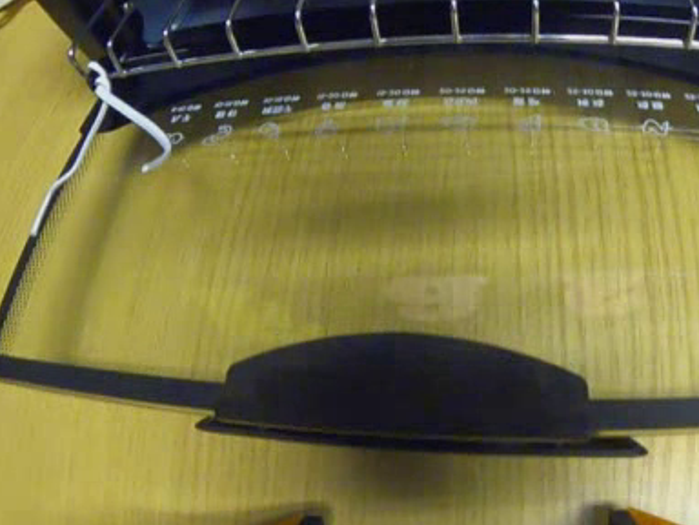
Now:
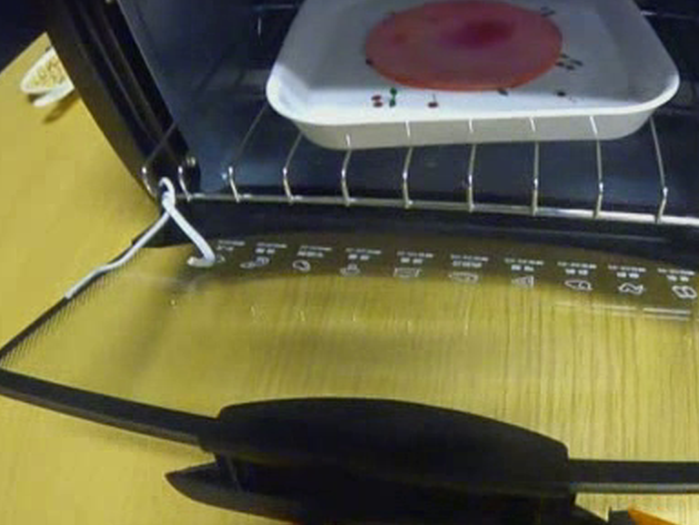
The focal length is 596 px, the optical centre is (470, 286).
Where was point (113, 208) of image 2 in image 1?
[61, 93]
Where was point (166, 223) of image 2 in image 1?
[109, 107]
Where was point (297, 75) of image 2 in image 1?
out of view
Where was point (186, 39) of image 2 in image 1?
out of view
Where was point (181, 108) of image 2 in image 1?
out of view
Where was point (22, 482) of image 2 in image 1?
out of view
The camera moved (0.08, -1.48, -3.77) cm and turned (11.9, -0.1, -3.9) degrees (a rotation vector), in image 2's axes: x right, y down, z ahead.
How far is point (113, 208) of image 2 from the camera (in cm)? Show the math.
Match in image 1: (61, 93)
Lens distortion: too large to triangulate
Depth: about 29.5 cm
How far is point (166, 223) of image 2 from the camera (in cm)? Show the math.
Match in image 1: (109, 107)
Lens distortion: too large to triangulate
Depth: about 23.4 cm
